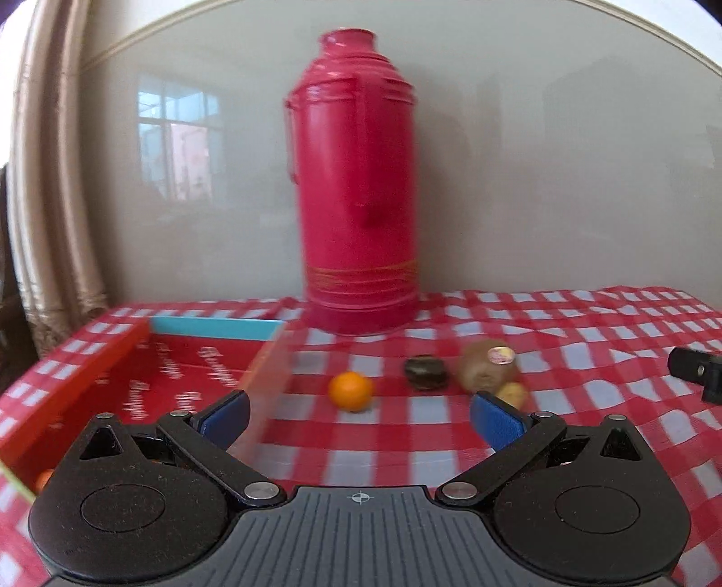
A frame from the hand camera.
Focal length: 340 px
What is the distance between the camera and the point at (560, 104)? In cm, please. 38 centimetres
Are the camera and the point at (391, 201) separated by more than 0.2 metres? Yes
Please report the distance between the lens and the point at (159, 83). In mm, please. 415 millimetres
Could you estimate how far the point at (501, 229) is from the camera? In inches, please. 19 inches
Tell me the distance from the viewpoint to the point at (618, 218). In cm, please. 44 centimetres
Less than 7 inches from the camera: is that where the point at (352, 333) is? No
